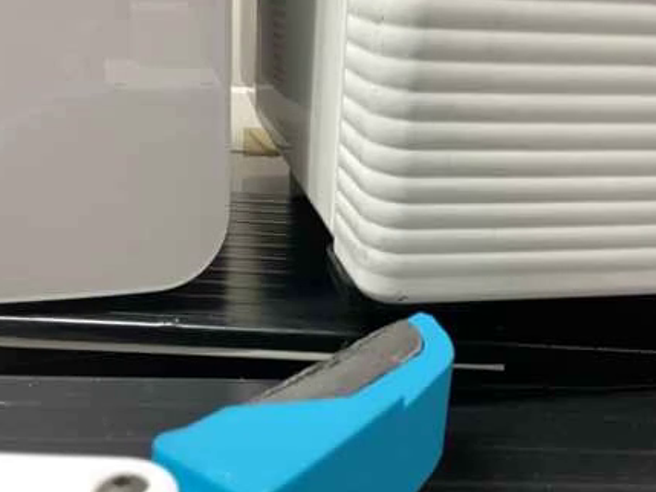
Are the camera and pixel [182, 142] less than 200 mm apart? No
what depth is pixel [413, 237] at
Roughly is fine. Approximately 237 mm
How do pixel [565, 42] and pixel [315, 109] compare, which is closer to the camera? Pixel [565, 42]
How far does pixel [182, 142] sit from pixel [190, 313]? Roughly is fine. Approximately 76 mm
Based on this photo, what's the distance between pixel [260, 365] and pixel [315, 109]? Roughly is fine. Approximately 114 mm
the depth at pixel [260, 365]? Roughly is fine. Approximately 294 mm
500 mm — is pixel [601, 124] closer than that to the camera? Yes
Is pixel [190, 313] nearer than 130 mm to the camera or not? No
